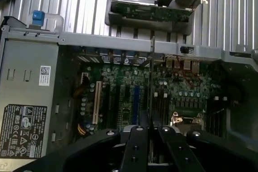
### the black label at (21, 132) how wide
50 mm

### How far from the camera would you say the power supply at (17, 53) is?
225 mm

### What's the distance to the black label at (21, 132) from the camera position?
215 mm

